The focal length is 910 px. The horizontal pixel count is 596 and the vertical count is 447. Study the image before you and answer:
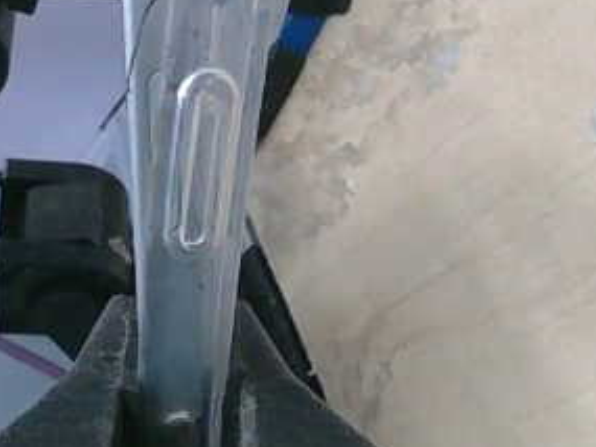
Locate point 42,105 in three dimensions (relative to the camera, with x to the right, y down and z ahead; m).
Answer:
(-0.210, -0.097, 0.728)

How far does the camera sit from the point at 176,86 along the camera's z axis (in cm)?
8.9

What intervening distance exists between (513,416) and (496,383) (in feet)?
0.054

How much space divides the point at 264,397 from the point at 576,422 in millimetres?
269

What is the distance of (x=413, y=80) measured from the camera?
483 millimetres

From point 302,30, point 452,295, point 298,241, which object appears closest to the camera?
point 452,295

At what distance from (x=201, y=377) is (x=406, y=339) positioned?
1.068ft

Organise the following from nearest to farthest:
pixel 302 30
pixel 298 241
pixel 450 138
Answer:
pixel 450 138 < pixel 298 241 < pixel 302 30

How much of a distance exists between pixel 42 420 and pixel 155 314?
17 millimetres

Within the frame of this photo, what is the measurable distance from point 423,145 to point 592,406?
0.542 ft

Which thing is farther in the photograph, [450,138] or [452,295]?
[450,138]

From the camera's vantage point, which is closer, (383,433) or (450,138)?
(383,433)

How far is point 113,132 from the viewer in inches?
29.31

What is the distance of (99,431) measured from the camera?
3.45 inches

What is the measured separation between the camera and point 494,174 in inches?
16.40

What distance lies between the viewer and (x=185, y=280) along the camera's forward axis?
3.83 inches

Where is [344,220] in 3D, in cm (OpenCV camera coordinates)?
(2.3, -0.2, 48.4)

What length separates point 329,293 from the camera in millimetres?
473

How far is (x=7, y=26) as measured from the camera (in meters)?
0.307

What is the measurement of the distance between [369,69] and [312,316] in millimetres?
144

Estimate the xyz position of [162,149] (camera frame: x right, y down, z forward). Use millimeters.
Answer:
(-14, -8, 92)

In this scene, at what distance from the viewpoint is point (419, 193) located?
1.471ft
